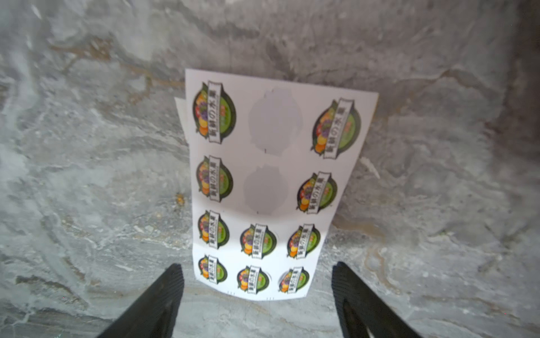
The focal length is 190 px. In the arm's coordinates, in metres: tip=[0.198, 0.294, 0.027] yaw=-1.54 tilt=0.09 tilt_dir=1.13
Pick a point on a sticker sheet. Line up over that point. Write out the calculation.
Sticker sheet: at (271, 181)
Spot straight below the gripper: (262, 247)
Error right in the picture ≈ 0.003 m
Error up in the picture ≈ 0.041 m
Picture right, in the arm's axes = (cos(yaw), sin(yaw)) = (cos(-1.54), sin(-1.54)) = (0.031, -1.000)
Picture up, in the arm's axes = (-sin(yaw), cos(yaw)) = (1.000, 0.031)
Move = error right × picture right + error up × picture up = 0.003 × (0.031, -1.000) + 0.041 × (1.000, 0.031) = (0.041, -0.002) m
New position = tip + move = (0.198, 0.294) + (0.041, -0.002) = (0.239, 0.292) m
Distance to move = √(0.041² + (-0.002)²) = 0.041 m
Lined up already (within 0.02 m)? 0.041 ≥ 0.02, so no
